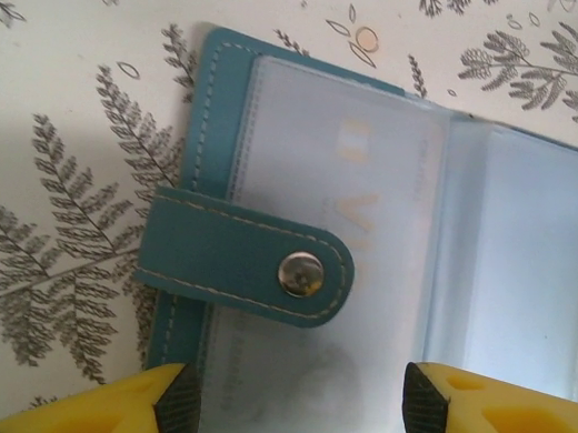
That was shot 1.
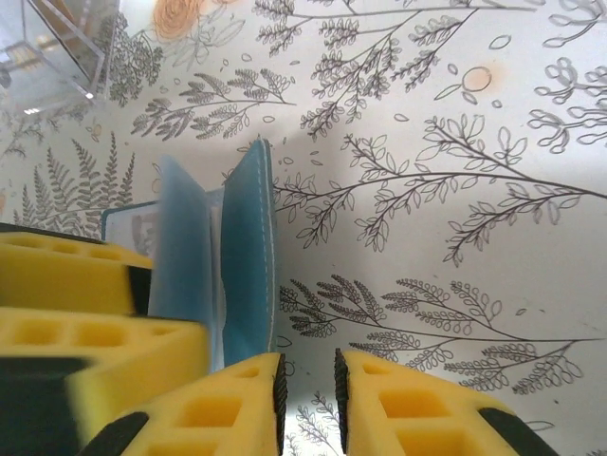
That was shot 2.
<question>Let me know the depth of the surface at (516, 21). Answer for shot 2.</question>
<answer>Approx. 123 mm</answer>
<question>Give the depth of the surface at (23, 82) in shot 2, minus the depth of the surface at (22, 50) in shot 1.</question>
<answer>149 mm</answer>
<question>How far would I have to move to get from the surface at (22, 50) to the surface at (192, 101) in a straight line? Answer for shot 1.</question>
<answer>Approx. 38 mm</answer>
